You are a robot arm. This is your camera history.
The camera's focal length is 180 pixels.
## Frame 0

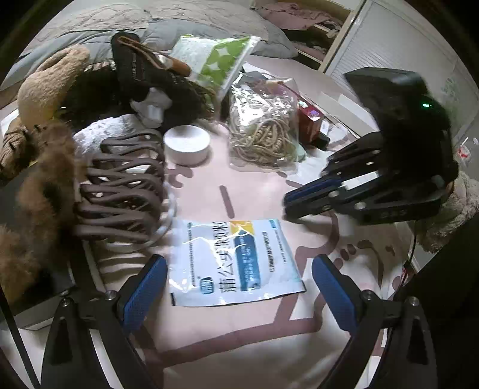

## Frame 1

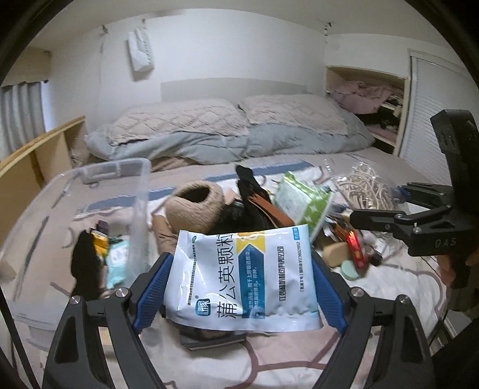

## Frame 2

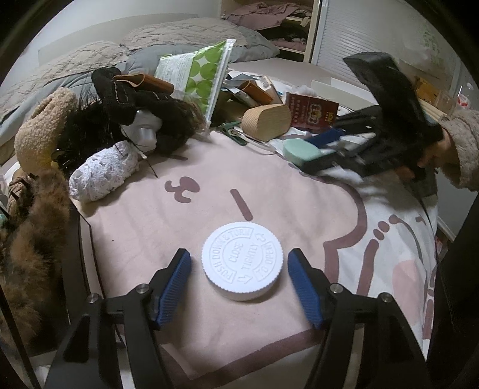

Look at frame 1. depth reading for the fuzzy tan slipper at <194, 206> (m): 0.380
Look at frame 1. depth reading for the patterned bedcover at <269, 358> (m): 0.208
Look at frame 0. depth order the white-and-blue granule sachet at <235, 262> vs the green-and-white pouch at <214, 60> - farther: green-and-white pouch
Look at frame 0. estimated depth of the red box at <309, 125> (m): 0.221
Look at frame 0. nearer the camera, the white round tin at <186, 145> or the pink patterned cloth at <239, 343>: pink patterned cloth
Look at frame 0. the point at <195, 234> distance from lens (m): 0.138
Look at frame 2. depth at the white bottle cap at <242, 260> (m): 0.103
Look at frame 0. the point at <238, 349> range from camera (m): 0.096
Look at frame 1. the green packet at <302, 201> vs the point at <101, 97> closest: green packet at <302, 201>
